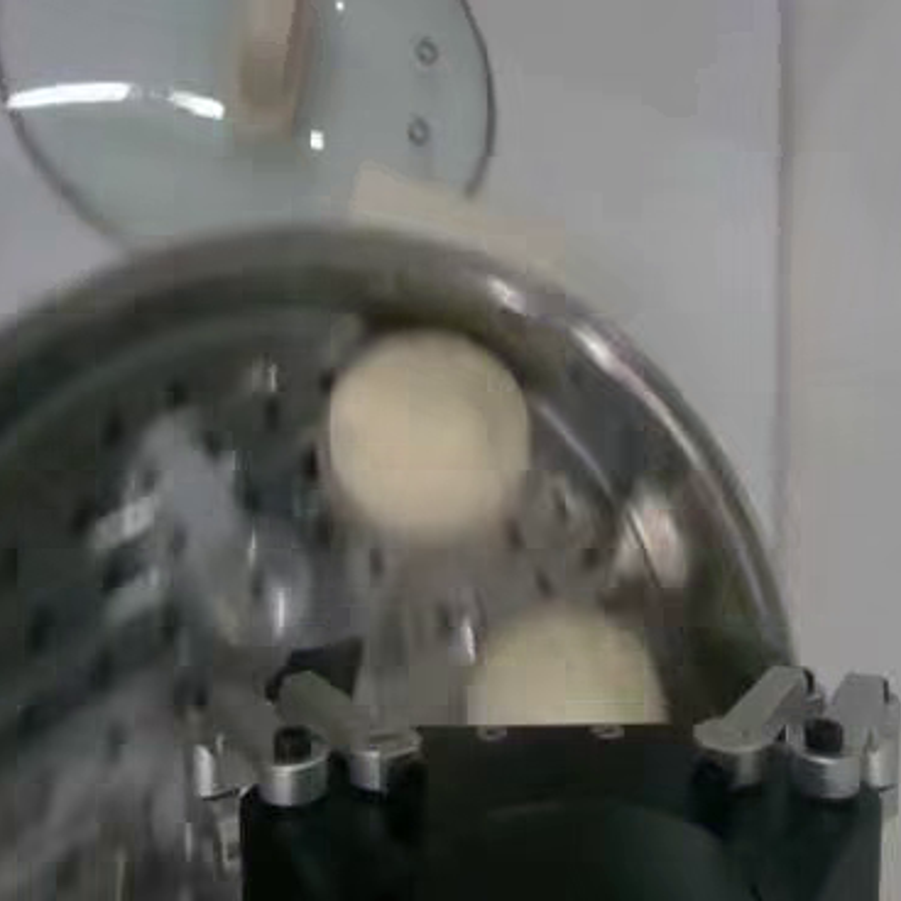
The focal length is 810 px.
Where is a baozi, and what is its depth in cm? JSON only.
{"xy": [561, 667], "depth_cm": 29.0}
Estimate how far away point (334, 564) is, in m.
0.298
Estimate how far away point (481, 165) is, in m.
0.514
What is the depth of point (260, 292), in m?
0.267
